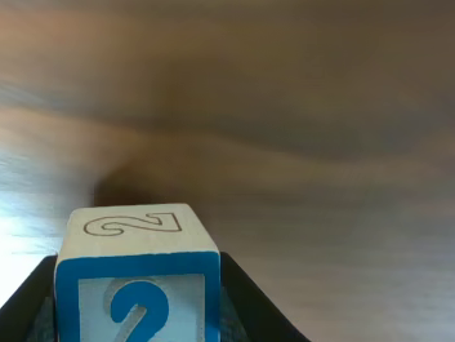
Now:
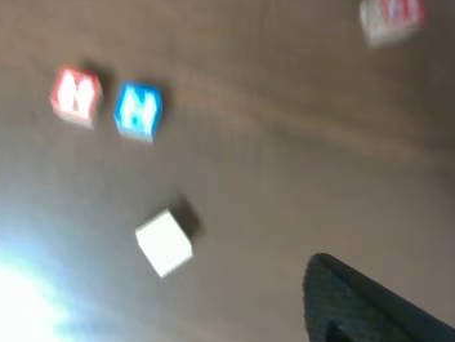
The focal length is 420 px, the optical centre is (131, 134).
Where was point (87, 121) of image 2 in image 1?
out of view
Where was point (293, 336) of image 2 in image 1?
out of view
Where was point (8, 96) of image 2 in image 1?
out of view
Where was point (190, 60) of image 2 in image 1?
out of view
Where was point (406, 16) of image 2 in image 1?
out of view
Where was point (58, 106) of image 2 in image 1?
out of view
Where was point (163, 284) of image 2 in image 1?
out of view
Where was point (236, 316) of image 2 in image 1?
out of view
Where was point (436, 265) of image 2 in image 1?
out of view
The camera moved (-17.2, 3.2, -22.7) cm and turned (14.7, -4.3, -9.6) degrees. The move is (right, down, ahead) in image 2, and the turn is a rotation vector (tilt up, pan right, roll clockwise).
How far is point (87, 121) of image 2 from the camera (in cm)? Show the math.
In image 1: out of view, so can't triangulate
Estimated depth ≈ 34.7 cm
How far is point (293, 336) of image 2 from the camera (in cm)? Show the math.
In image 1: out of view, so can't triangulate
Estimated depth ≈ 31.3 cm
